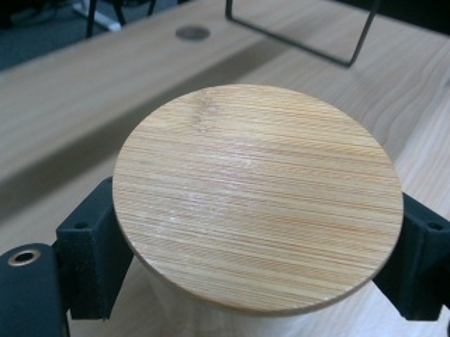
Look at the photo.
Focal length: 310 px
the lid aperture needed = 7 centimetres
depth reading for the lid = 8 centimetres
